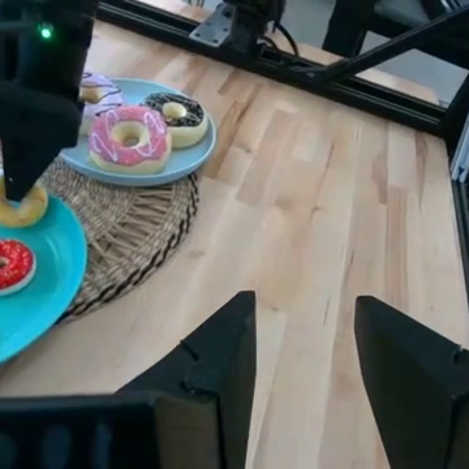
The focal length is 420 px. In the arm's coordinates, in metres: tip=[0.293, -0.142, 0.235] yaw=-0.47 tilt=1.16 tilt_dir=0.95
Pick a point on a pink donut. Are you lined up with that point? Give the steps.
Pink donut: pixel (129, 138)
Where the gripper would land if lowered vertically: below the picture
Error right in the picture ≈ -0.105 m
Error up in the picture ≈ 0.326 m
Picture right, in the arm's axes = (cos(yaw), sin(yaw)) = (cos(-0.47), sin(-0.47)) = (0.892, -0.453)
Picture up, in the arm's axes = (-sin(yaw), cos(yaw)) = (0.453, 0.892)
Move = error right * picture right + error up * picture up = -0.105 * (0.892, -0.453) + 0.326 * (0.453, 0.892) = (0.054, 0.338) m
New position = tip + move = (0.293, -0.142) + (0.054, 0.338) = (0.347, 0.196) m
Length of the move = sqrt(0.054^2 + 0.338^2) = 0.342 m
Lined up (within 0.02 m)? 0.342 >= 0.02, so no
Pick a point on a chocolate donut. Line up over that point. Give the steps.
Chocolate donut: pixel (176, 117)
Where the gripper would land if lowered vertically: below the picture
Error right in the picture ≈ -0.065 m
Error up in the picture ≈ 0.379 m
Picture right, in the arm's axes = (cos(yaw), sin(yaw)) = (cos(-0.47), sin(-0.47)) = (0.892, -0.453)
Picture up, in the arm's axes = (-sin(yaw), cos(yaw)) = (0.453, 0.892)
Move = error right * picture right + error up * picture up = -0.065 * (0.892, -0.453) + 0.379 * (0.453, 0.892) = (0.114, 0.368) m
New position = tip + move = (0.293, -0.142) + (0.114, 0.368) = (0.407, 0.226) m
Length of the move = sqrt(0.114^2 + 0.368^2) = 0.385 m
Lined up to begin with (within 0.02 m)? 0.385 >= 0.02, so no
